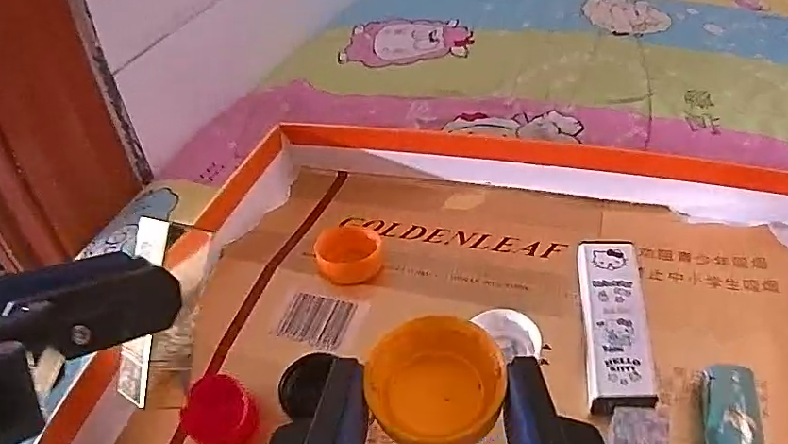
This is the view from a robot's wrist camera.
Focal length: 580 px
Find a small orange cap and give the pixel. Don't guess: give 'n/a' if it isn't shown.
[348, 252]

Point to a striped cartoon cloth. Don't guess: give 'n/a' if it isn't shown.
[596, 57]

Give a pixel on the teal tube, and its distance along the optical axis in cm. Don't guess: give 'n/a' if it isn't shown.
[730, 439], 17.5 cm

